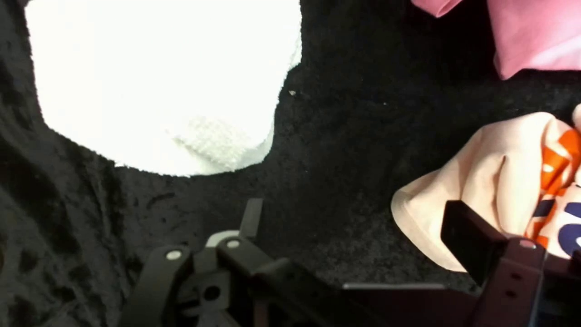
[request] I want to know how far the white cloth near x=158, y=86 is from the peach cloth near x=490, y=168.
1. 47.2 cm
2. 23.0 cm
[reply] 2
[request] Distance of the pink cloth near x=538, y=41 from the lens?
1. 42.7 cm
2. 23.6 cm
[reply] 2
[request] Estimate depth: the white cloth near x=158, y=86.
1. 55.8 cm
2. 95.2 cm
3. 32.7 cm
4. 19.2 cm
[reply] 4
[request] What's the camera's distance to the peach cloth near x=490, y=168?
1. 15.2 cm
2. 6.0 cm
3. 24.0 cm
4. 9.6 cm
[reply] 3
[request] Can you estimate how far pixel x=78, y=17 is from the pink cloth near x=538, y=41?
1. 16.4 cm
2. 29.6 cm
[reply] 2
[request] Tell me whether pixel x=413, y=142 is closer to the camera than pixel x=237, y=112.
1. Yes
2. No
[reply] 2
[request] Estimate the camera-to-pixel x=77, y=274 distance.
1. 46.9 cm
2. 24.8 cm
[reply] 2
